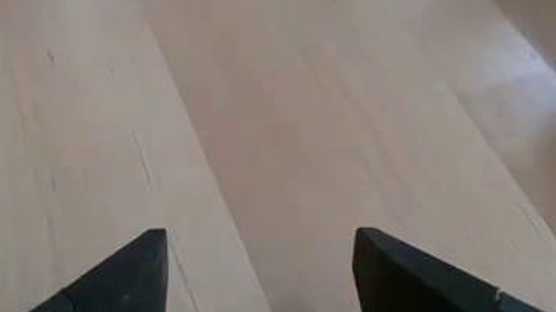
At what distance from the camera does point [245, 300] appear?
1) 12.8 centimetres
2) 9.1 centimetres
1
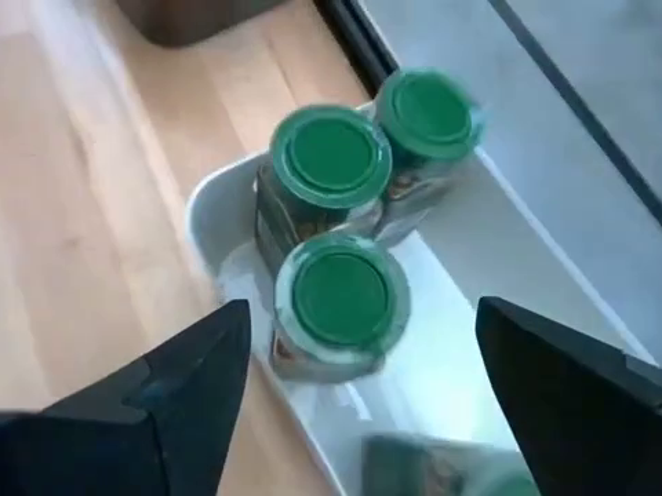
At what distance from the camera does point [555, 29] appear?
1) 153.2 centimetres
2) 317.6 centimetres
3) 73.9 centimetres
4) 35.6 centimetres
1
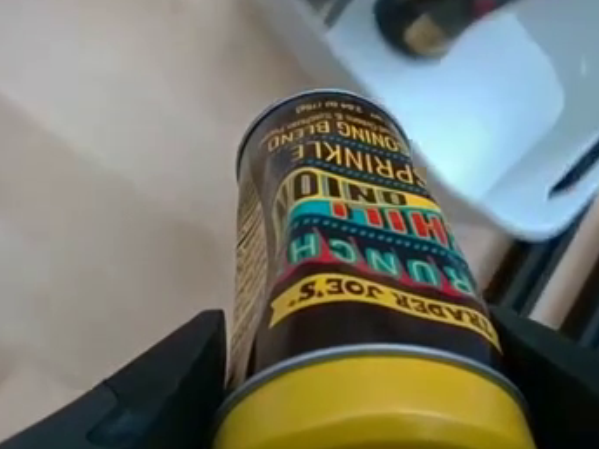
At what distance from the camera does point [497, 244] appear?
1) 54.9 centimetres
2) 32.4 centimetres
2
